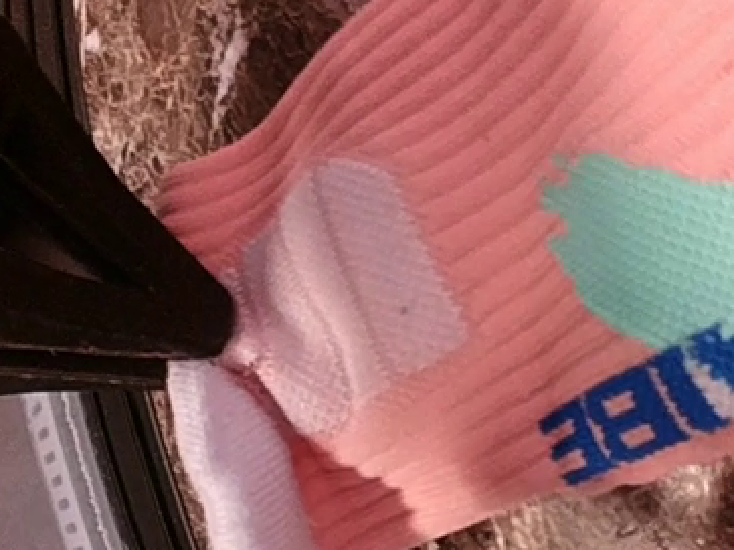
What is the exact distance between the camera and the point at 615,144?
0.078 m

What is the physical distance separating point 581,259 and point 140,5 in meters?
0.177

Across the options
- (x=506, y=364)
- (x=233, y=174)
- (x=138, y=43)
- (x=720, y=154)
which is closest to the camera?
(x=720, y=154)

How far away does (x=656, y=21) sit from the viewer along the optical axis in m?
0.073

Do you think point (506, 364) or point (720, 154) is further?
point (506, 364)

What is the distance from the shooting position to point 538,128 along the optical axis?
9.1 centimetres

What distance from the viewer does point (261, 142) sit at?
0.135 metres

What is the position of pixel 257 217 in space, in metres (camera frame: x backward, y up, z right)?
(-0.132, 0.011, -0.021)

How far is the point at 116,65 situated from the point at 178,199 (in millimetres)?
97

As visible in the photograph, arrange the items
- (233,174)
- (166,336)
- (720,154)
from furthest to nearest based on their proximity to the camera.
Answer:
1. (233,174)
2. (166,336)
3. (720,154)

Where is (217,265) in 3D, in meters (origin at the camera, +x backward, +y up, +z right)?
(-0.138, 0.002, -0.030)

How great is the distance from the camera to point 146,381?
124 mm

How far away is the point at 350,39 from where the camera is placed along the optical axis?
4.59 inches

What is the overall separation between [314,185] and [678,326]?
6.7 centimetres

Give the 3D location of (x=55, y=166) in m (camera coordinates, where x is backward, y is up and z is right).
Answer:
(-0.121, 0.021, -0.058)

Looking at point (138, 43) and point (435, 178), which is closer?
point (435, 178)

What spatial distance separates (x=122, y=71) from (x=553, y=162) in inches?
6.75

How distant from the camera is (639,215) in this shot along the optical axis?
0.077 m

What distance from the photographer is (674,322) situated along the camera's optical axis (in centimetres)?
7.6

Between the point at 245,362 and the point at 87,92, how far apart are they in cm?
15.7

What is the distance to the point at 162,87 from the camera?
0.639 feet

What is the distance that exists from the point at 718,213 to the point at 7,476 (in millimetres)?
381
